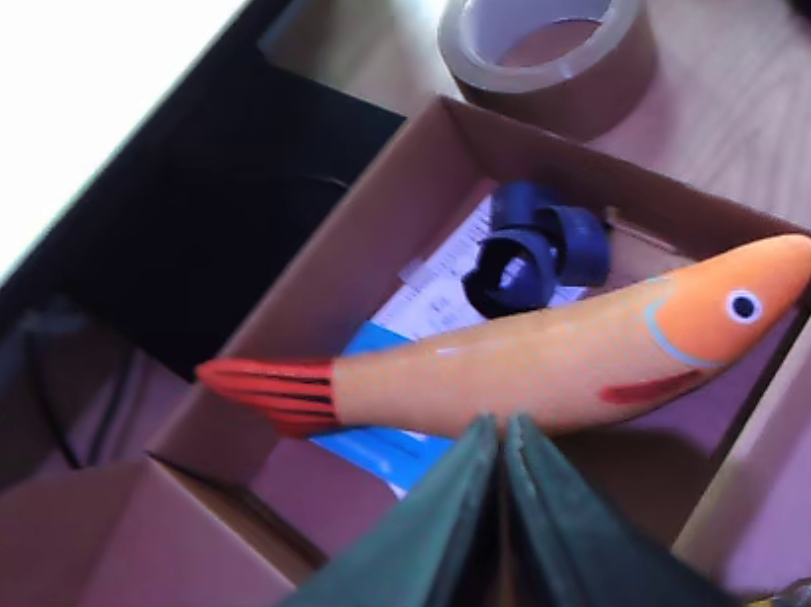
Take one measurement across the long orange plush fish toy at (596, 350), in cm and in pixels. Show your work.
Physical span ≈ 20.7 cm
Opposite edges: (273, 421), (787, 309)
Span in pixels = √((787 − 273)² + (421 − 309)²) = 526 px
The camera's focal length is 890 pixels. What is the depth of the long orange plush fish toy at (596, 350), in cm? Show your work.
Depth = focal length × physical span / span in pixels = 890 × 20.7 / 526 = 35.0 cm
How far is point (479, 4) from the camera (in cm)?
46.7
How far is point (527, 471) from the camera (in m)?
0.109
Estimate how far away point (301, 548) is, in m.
0.386
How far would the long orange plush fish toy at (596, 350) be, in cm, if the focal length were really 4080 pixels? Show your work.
Depth = focal length × physical span / span in pixels = 4080 × 20.7 / 526 = 160.6 cm
